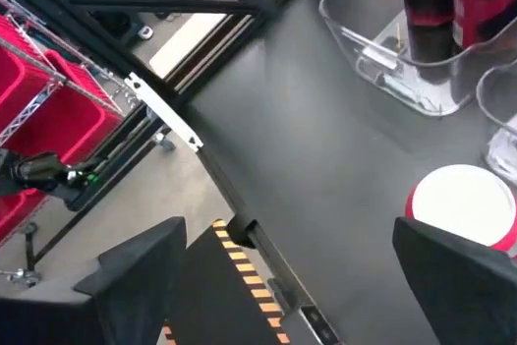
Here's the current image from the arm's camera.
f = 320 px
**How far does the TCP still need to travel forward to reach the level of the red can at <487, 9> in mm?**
230mm

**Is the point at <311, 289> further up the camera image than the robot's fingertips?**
no

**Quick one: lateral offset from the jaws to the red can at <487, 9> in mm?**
199mm to the right

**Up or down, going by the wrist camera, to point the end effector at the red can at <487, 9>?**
up

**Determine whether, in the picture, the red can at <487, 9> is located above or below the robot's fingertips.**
above

